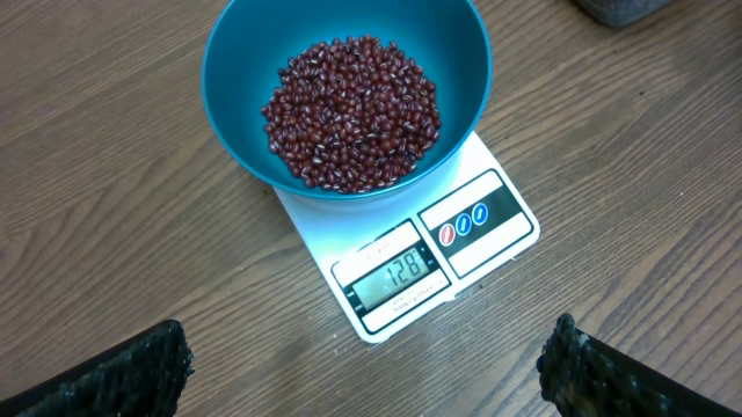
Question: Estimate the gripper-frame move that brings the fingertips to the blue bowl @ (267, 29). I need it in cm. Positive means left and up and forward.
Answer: 7.2, 7.0, 21.3

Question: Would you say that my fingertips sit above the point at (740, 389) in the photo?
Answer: yes

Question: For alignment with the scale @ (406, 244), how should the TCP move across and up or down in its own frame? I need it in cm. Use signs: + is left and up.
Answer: -2.4, -6.8

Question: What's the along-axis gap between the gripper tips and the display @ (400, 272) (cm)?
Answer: 14.8

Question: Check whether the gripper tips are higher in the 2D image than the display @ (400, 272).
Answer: no

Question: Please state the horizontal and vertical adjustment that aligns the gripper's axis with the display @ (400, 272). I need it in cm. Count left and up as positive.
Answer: -2.0, -8.4

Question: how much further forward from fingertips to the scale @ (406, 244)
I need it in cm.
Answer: 15.9

